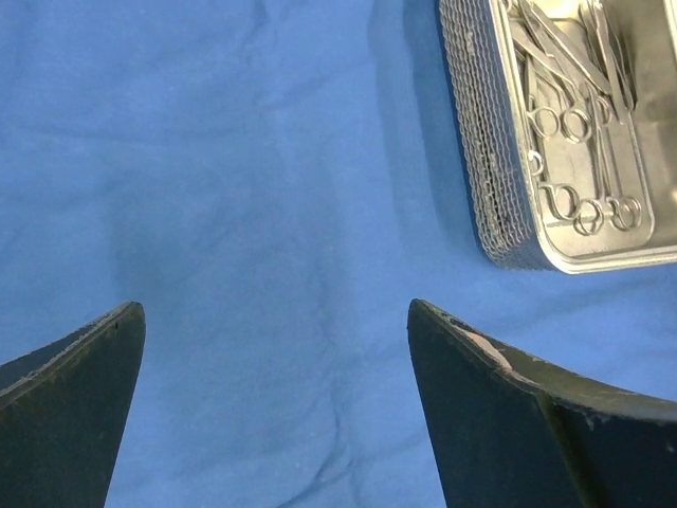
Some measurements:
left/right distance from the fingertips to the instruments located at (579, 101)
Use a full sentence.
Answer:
I need to move sideways to line up with the instruments located at (579, 101), and the move is 24.8 cm to the right.
